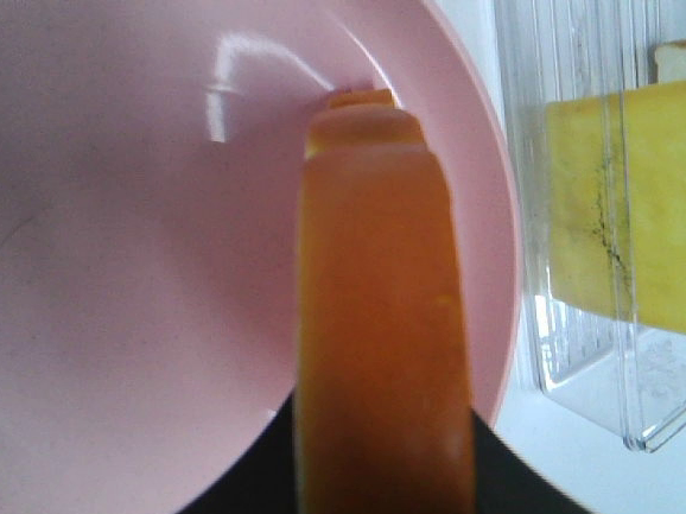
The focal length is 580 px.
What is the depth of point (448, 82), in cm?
17.5
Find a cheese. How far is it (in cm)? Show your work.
Location: (674, 255)
Opposite edges: (636, 90), (646, 322)
Apparent size = √((646 - 636)² + (322 - 90)²) = 232 px
Physical size ≈ 7.7 cm
Distance = focal length · physical size / apparent size = 580 · 7.7 / 232 = 19.2 cm
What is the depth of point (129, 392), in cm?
15.3
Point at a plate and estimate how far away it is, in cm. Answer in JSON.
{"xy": [152, 119], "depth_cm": 14.8}
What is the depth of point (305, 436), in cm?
6.2
